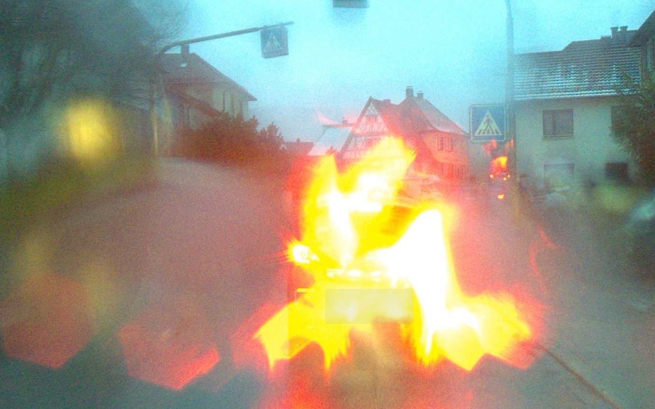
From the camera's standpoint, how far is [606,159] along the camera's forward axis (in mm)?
39880

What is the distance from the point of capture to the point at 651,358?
6.84m

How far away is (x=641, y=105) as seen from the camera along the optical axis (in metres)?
19.6

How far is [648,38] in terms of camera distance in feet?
108

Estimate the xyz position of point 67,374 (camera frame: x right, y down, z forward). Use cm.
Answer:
(-221, 138, 671)

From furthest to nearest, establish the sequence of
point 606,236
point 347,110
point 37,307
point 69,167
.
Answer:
point 69,167
point 606,236
point 37,307
point 347,110

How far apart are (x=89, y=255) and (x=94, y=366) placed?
730 cm

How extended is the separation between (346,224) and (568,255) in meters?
10.6

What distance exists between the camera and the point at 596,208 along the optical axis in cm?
2103

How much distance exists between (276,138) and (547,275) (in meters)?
24.4

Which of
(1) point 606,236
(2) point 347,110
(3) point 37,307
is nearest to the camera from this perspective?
(2) point 347,110

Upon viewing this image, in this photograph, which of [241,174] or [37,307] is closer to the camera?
[37,307]

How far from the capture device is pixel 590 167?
40172 mm

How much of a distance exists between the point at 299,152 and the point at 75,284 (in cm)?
2740

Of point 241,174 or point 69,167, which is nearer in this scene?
point 69,167

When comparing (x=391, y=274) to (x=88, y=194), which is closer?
(x=391, y=274)

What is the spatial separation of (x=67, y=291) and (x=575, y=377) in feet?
26.9

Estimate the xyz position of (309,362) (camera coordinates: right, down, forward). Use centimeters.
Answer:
(-16, 139, 718)

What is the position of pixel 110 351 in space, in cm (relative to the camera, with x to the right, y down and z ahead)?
(-206, 134, 750)

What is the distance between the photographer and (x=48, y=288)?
461 inches

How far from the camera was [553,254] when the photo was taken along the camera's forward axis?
17.2 metres

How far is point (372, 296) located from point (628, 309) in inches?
156

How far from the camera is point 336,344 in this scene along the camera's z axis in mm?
7074
